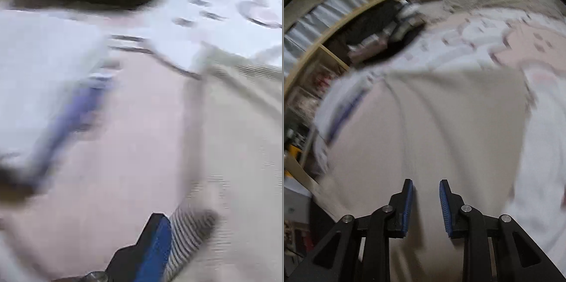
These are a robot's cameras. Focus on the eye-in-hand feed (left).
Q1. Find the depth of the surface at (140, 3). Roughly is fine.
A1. 0.50 meters

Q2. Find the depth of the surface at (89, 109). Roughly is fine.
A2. 0.32 meters

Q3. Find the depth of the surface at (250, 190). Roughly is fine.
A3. 0.26 meters

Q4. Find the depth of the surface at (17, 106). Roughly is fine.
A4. 0.28 meters

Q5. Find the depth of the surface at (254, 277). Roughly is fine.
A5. 0.20 meters

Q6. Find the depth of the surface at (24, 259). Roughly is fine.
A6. 0.24 meters

